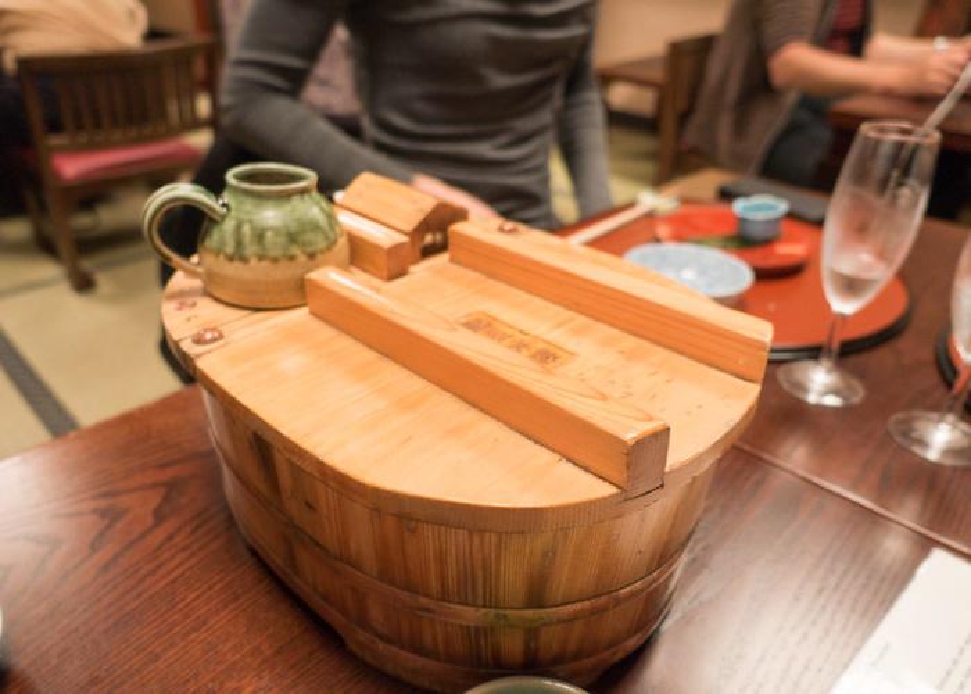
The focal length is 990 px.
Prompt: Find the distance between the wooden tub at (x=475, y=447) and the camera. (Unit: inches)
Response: Approximately 19.9 inches.

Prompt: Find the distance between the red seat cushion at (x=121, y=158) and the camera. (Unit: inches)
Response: Approximately 82.3 inches.

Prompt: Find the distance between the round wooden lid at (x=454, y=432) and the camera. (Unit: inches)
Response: Approximately 20.3 inches.

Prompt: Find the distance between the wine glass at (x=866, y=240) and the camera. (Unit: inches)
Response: Approximately 29.7 inches.

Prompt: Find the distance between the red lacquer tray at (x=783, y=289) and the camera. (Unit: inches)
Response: Approximately 35.3 inches.

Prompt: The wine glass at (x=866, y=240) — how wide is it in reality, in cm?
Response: Approximately 6.4 centimetres.

